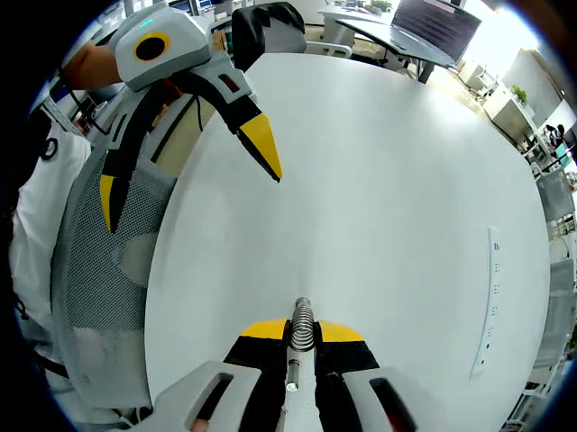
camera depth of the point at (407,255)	0.22 metres
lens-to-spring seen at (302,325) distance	0.11 metres
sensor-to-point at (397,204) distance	0.24 metres
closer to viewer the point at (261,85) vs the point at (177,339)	the point at (177,339)
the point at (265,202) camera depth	0.24 metres
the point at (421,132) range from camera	0.28 metres
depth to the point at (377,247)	0.22 metres
